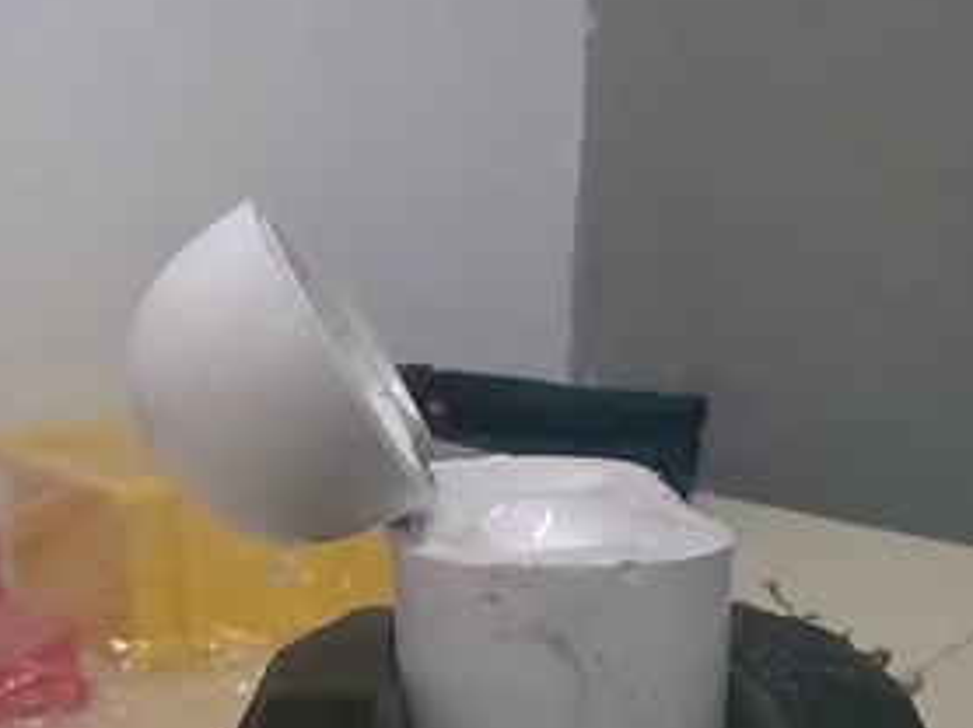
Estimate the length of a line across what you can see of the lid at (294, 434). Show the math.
Actual size ≈ 2.0 cm
Endpoints: (170, 261), (363, 531)
Size in the image = √((363 − 170)² + (531 − 261)²) = 332 px
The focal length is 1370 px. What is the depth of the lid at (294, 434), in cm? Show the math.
Depth = focal length × actual size / size in the image = 1370 × 2.0 / 332 = 8.3 cm
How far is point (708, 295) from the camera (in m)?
0.901
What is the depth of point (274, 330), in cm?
7.7
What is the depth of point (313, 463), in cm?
8.0
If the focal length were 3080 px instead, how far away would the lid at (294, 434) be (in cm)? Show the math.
Depth = focal length × actual size / size in the image = 3080 × 2.0 / 332 = 18.6 cm
